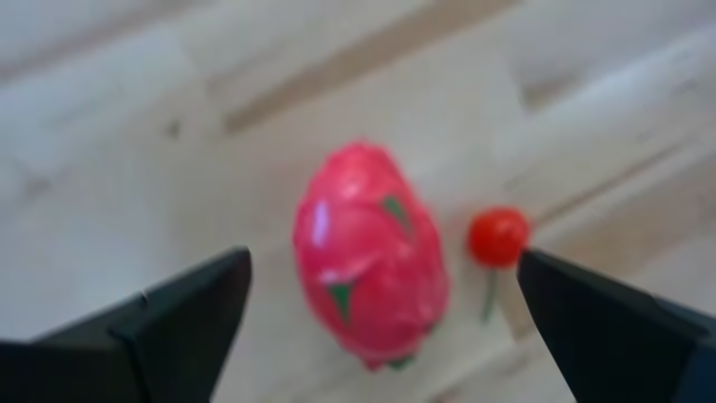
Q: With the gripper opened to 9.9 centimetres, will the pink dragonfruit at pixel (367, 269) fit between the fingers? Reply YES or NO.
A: YES
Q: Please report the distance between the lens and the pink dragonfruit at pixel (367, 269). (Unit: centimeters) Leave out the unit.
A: 9.8
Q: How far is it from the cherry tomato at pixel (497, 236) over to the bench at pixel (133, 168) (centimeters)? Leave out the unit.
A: 13.1
